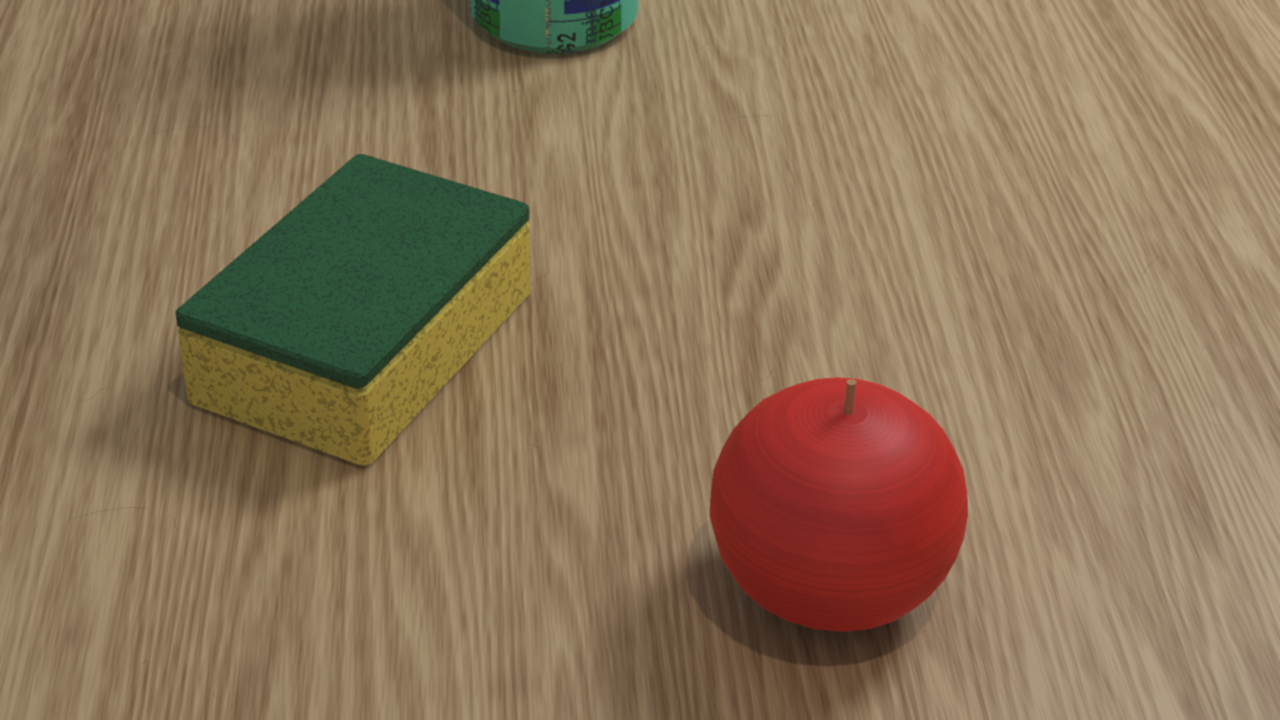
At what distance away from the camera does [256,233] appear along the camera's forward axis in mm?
717

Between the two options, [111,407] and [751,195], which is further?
[751,195]

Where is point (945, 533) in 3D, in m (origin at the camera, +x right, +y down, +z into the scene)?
(0.081, 0.046, 0.541)

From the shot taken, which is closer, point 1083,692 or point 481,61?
point 1083,692

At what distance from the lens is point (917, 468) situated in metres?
0.536

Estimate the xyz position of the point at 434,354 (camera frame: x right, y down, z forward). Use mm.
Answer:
(-64, -2, 636)

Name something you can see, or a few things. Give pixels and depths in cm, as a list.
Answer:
- sponge (356, 307): 62.3 cm

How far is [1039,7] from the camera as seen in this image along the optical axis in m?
0.863

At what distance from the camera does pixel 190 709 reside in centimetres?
54.2

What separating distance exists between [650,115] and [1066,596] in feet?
0.933

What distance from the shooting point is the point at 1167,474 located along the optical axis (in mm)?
627

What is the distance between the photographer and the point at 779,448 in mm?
539

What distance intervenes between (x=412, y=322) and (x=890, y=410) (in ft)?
0.509

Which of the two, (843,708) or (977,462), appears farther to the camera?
(977,462)

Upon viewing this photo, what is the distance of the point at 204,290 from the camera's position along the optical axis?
62.8 cm

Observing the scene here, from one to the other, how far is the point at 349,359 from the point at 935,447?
0.176 metres

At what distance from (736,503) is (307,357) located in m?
0.143

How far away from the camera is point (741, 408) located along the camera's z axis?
64.7 centimetres
